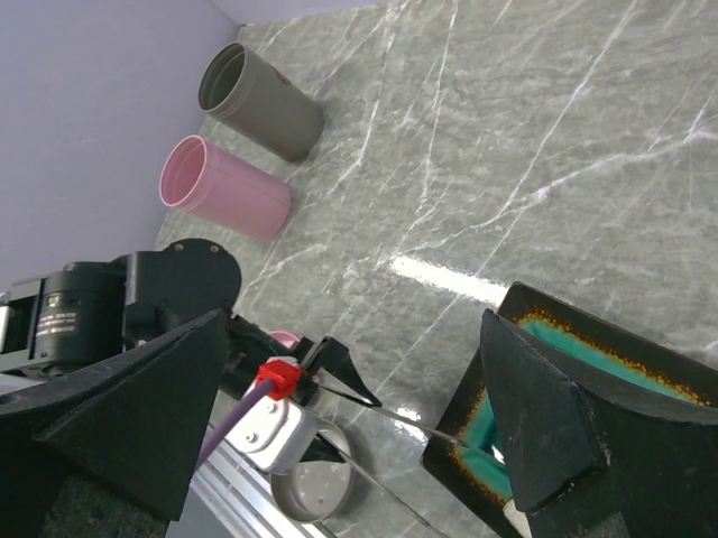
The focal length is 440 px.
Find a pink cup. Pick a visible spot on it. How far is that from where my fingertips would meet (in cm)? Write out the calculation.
Where the fingertips would meet: at (351, 321), depth ≈ 14.9 cm
Pink cup: at (205, 182), depth ≈ 57.6 cm
Ahead = object depth − fingertip depth = 57.6 − 14.9 = 42.7 cm
Right of the fingertips ≈ -20.6 cm
Down from the fingertips ≈ -12.9 cm
Distance = √(ahead² + right² + down²) = √(42.7² + (-20.6)² + (-12.9)²) = 49.1 cm
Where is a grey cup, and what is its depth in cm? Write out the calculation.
Pixel: (245, 94)
Opposite edges: (206, 69), (319, 136)
Size in the image = √((319 − 206)² + (136 − 69)²) = 131 px
Actual size ≈ 18.7 cm
Distance from the camera = focal length × actual size ÷ size in the image = 440 × 18.7 ÷ 131 = 62.8 cm
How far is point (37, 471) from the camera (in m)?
0.065
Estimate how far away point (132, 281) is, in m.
0.262
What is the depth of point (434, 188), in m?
0.539
